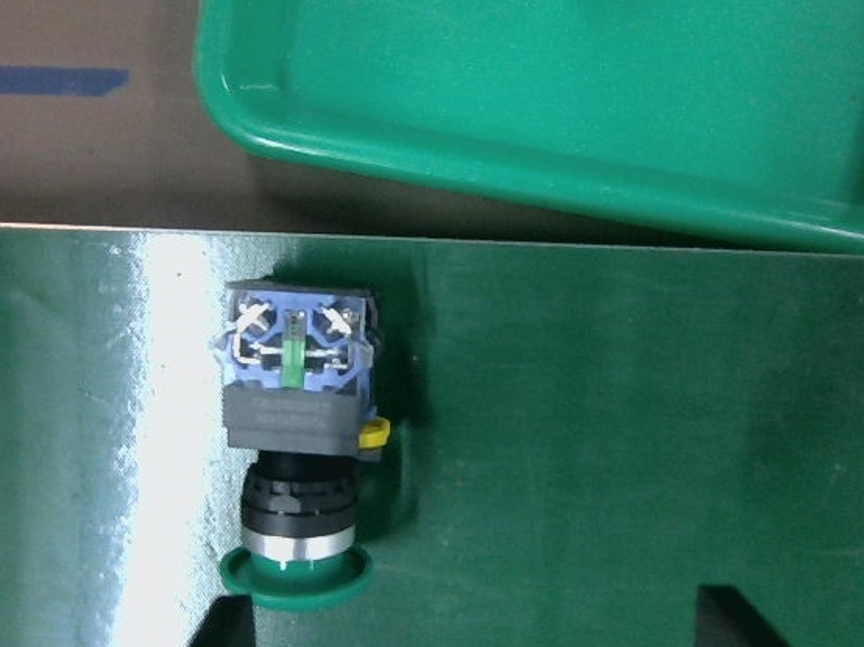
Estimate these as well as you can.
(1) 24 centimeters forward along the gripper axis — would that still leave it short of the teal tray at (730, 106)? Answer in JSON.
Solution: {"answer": false}
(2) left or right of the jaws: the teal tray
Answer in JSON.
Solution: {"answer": "right"}
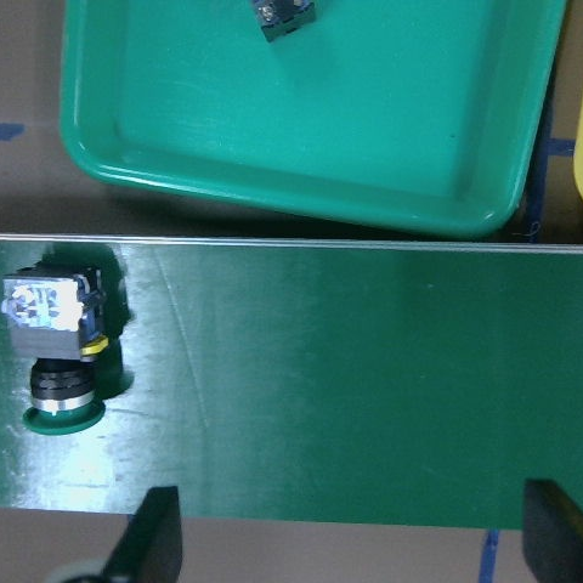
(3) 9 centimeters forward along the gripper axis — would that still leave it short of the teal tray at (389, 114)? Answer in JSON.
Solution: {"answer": true}
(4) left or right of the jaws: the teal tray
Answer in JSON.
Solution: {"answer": "right"}
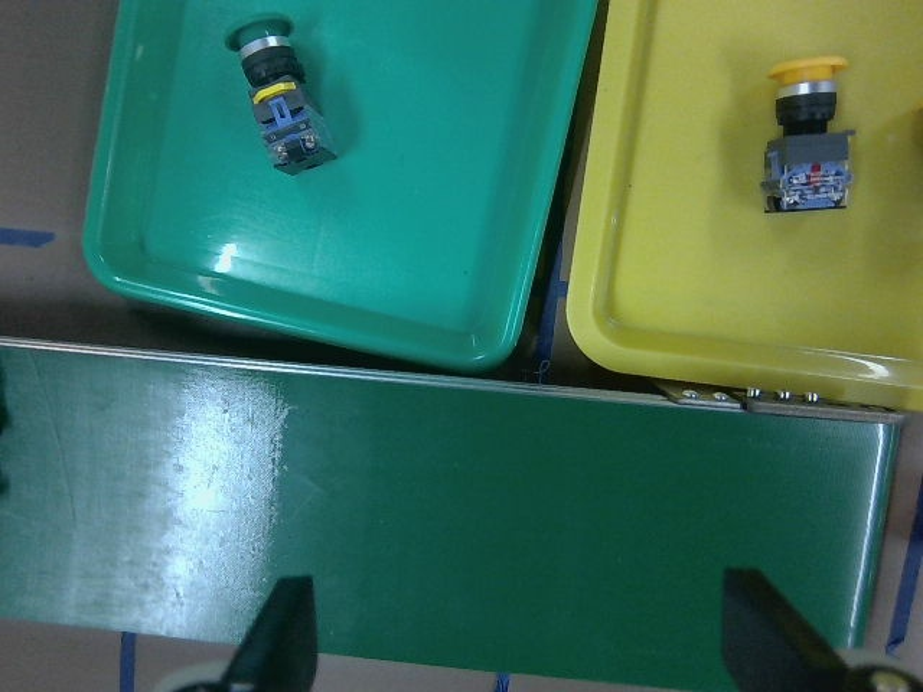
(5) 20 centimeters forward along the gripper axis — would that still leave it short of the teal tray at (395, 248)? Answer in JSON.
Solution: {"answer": true}
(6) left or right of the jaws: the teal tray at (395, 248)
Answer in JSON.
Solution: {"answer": "left"}
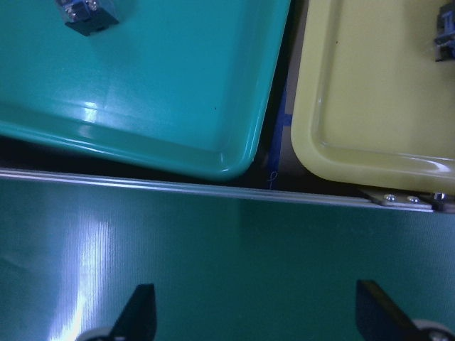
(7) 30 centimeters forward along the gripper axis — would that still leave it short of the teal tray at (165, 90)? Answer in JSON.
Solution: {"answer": false}
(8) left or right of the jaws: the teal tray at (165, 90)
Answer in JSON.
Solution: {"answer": "left"}
